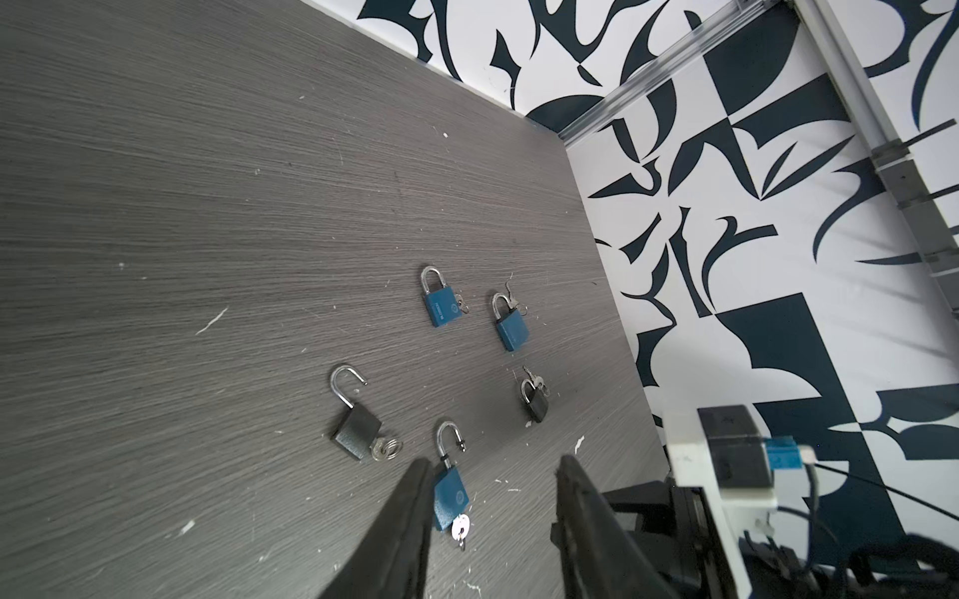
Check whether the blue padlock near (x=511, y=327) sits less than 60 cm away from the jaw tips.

Yep.

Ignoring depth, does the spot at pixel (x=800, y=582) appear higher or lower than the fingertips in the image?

Lower.

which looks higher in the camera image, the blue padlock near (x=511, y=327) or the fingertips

The blue padlock near (x=511, y=327).

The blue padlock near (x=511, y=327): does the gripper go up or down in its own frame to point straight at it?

Down.

